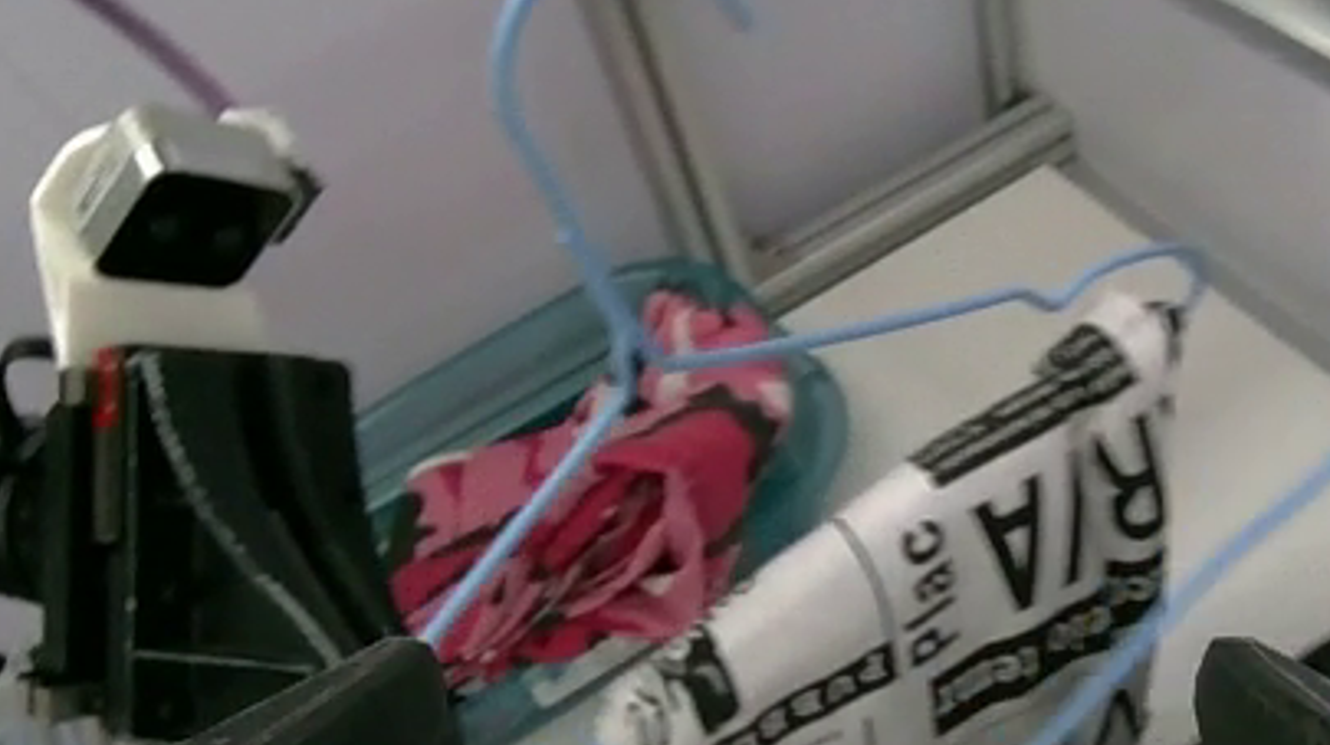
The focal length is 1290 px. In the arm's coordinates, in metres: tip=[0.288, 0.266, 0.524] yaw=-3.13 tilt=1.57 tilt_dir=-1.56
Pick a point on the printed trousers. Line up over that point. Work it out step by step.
Printed trousers: at (917, 681)
Going straight down, the gripper lands: below the image
Error right in the image ≈ -0.004 m
Error up in the image ≈ 0.147 m
Image right, in the arm's axes = (cos(yaw), sin(yaw)) = (cos(-3.13), sin(-3.13)) = (-1.000, -0.012)
Image up, in the arm's axes = (-sin(yaw), cos(yaw)) = (0.012, -1.000)
Move = error right × image right + error up × image up = -0.004 × (-1.000, -0.012) + 0.147 × (0.012, -1.000) = (0.006, -0.147) m
New position = tip + move = (0.288, 0.266) + (0.006, -0.147) = (0.294, 0.119) m
Length of the move = √(0.006² + (-0.147)²) = 0.147 m
Already lined up (within 0.02 m)? 0.147 ≥ 0.02, so no
